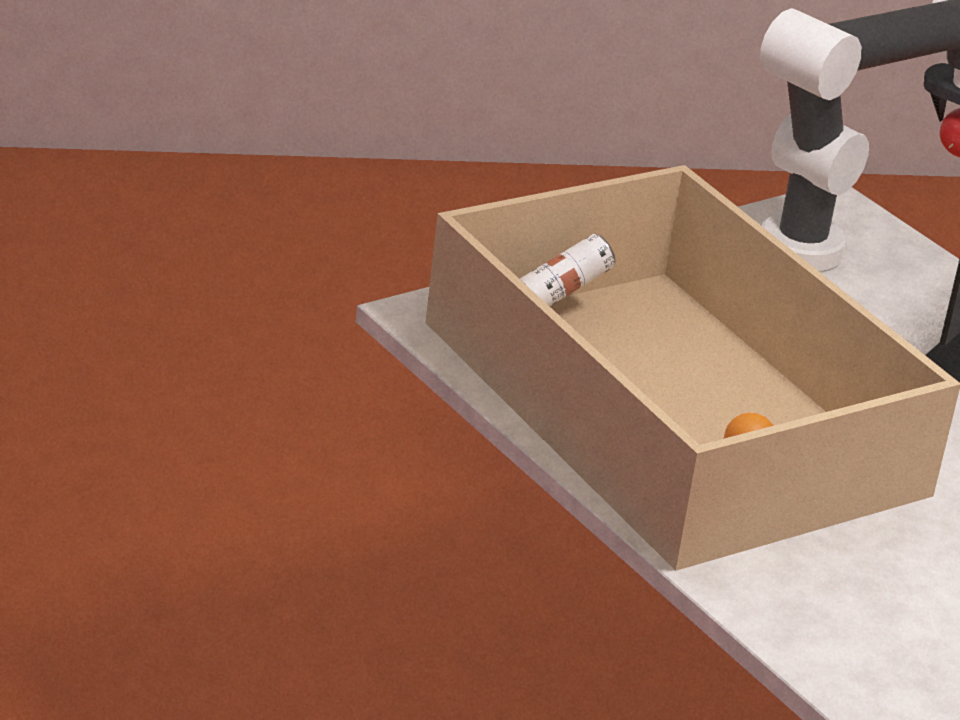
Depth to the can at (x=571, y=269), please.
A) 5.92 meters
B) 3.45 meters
B) 3.45 meters
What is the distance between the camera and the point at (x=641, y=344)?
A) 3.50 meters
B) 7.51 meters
A) 3.50 meters
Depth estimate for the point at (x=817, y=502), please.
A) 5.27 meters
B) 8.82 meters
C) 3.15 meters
C) 3.15 meters
